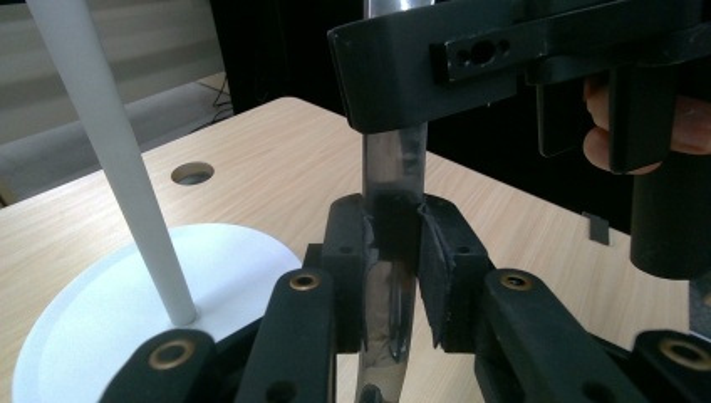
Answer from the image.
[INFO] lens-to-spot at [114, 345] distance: 26.3 cm.
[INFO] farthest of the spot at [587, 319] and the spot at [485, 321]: The spot at [587, 319].
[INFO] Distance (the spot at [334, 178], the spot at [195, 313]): 23.2 cm.
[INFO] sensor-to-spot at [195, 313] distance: 28.3 cm.
